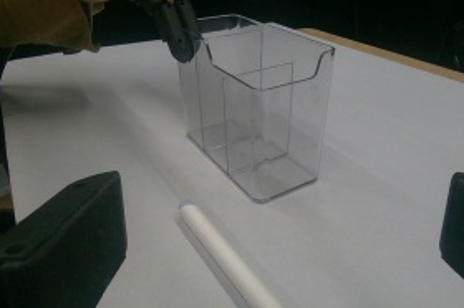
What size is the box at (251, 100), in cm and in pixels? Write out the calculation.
Real size ≈ 13.1 cm
Opposite edges: (239, 185), (262, 23)
Size in the image = √((262 - 239)² + (185 - 23)²) = 164 px
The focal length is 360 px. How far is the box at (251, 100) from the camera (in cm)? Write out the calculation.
Depth = focal length · real size / size in the image = 360 · 13.1 / 164 = 28.8 cm
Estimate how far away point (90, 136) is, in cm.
34.3
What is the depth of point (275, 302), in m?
0.181
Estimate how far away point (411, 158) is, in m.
0.313
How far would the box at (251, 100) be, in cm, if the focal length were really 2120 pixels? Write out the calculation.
Depth = focal length · real size / size in the image = 2120 · 13.1 / 164 = 169.3 cm
